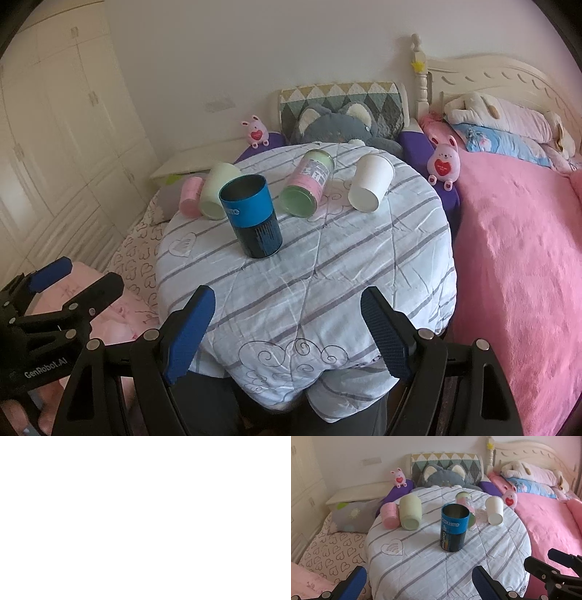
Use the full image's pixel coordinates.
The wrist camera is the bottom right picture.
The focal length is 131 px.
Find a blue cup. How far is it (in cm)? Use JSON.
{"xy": [454, 530], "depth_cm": 28.3}
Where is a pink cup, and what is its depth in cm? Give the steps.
Pixel: (389, 515)
Opposite edges: (388, 502), (391, 529)
Apparent size = √((391 - 388)² + (529 - 502)²) = 27 px
Physical size ≈ 9.0 cm
Depth = focal length × physical size / apparent size = 131 × 9.0 / 27 = 43.7 cm
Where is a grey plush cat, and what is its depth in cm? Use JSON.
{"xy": [442, 477], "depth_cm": 102.0}
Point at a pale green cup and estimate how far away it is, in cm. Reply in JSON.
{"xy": [410, 513], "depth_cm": 38.6}
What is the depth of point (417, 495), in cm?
59.2
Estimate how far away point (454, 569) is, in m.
0.291
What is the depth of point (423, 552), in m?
0.338
